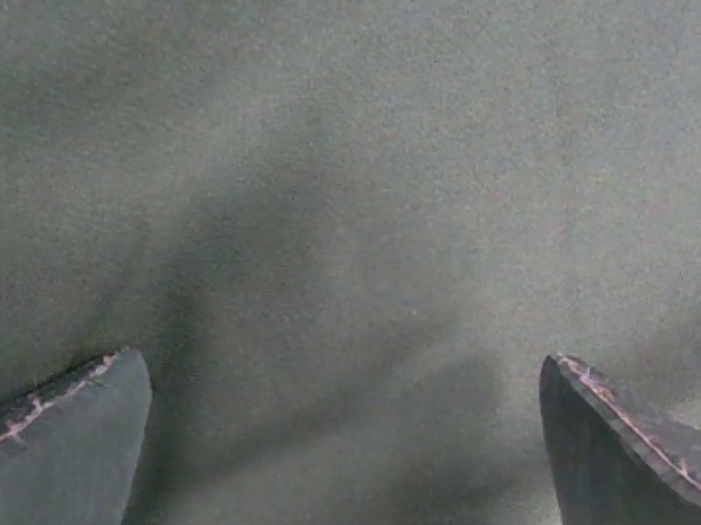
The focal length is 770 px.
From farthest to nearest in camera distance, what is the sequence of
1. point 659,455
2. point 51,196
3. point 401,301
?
point 401,301, point 51,196, point 659,455

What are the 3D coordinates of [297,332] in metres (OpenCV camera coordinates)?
(-0.011, 0.014, 0.156)

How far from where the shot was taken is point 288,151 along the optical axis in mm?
144

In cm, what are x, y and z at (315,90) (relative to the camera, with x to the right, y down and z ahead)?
(-0.6, -3.2, 14.3)

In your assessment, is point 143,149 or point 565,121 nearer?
point 143,149

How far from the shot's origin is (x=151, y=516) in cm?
15.8

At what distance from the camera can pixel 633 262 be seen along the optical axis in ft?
0.594

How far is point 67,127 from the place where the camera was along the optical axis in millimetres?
129

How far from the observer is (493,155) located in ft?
0.523

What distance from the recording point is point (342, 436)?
0.171m

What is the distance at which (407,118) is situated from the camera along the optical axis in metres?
0.151

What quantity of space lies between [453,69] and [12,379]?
101mm

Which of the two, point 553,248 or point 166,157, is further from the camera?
point 553,248

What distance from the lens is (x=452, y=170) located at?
157 mm

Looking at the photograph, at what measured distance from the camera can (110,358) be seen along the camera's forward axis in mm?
137

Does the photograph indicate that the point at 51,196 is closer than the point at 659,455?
No

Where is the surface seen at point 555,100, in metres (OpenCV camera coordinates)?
(0.043, -0.034, 0.161)

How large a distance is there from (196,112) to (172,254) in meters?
0.027

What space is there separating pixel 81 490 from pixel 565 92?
120 millimetres

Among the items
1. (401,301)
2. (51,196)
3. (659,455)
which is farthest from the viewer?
(401,301)

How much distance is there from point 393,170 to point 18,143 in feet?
0.223

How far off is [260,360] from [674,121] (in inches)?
4.15
